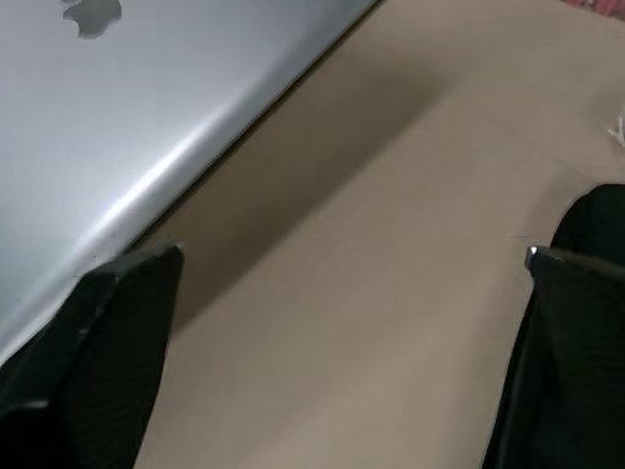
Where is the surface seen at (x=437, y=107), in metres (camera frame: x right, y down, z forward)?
(0.087, -0.088, 0.336)

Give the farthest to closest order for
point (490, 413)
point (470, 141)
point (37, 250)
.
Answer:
point (470, 141) → point (490, 413) → point (37, 250)

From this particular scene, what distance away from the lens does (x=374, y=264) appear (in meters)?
0.273

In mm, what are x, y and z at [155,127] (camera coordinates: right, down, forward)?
(-56, -38, 173)

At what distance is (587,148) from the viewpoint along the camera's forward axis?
12.42 inches

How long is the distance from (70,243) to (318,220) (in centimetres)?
15.1

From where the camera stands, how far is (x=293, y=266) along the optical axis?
0.898 ft

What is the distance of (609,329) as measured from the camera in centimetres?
7.5

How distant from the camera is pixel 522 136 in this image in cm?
32.2

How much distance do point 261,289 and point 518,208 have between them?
0.160 metres

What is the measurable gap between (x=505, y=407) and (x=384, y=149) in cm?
16.5

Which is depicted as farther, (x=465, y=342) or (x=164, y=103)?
(x=465, y=342)

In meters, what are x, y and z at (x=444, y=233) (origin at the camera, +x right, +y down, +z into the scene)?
(0.076, -0.001, 0.283)

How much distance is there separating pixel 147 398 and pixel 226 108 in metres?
0.116

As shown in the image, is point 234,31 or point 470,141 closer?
point 234,31

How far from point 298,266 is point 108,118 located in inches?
5.24

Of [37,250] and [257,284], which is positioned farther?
[257,284]

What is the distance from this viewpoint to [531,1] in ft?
1.362

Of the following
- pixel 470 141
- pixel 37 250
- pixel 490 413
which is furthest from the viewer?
pixel 470 141

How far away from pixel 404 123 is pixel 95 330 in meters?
0.291

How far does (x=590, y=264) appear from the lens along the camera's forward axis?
8.7cm

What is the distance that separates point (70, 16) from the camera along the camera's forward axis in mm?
187

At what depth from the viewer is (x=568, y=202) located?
29.3 centimetres
